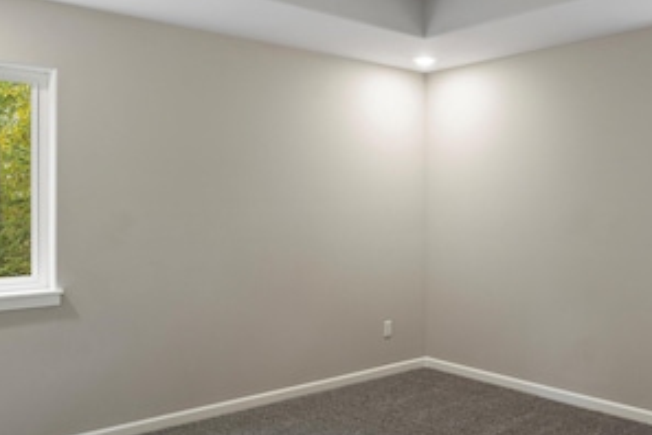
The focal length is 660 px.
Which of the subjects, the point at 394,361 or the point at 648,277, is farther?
the point at 394,361

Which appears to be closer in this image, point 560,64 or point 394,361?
point 560,64

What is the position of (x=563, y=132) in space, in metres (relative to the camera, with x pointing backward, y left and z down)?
(-4.24, -1.60, -0.57)

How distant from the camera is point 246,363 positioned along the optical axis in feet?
14.4

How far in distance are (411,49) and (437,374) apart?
2.44 metres

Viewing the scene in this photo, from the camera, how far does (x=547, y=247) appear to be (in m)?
4.35

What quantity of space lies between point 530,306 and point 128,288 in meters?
2.61

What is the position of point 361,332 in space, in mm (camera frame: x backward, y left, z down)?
(-4924, -287, 863)

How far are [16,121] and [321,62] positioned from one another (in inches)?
77.2

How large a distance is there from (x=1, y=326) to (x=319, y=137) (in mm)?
2239

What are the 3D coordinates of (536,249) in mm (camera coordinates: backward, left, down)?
(-4421, -1479, 222)

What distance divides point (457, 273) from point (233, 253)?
1756 millimetres

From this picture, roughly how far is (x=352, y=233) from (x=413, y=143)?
0.93 meters

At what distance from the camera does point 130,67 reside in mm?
3918

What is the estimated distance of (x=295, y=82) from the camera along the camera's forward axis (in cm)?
457

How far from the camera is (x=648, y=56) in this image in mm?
3736

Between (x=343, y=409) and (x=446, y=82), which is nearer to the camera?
(x=343, y=409)

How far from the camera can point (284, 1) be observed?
11.8 feet

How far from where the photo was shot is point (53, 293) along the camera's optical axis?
3673 millimetres

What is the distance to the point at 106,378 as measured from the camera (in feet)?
12.7

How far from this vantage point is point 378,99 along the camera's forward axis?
16.4 ft
